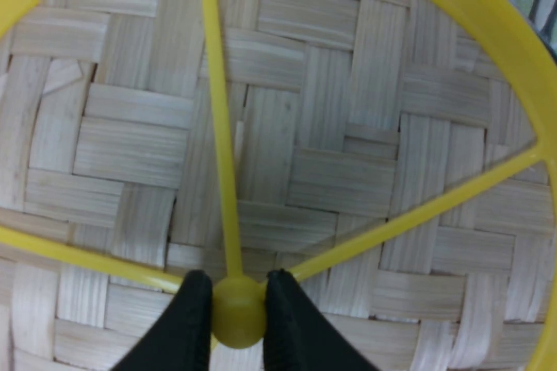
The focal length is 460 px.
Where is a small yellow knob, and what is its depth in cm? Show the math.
Position in the image: (239, 308)
Edges: (239, 276), (239, 348)
Span in pixels = 348 - 276 = 72 px
Physical span ≈ 1.7 cm
Depth = focal length · physical span / span in pixels = 460 · 1.7 / 72 = 10.9 cm
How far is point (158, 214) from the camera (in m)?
0.128
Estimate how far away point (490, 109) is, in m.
0.125
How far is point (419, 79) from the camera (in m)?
0.124
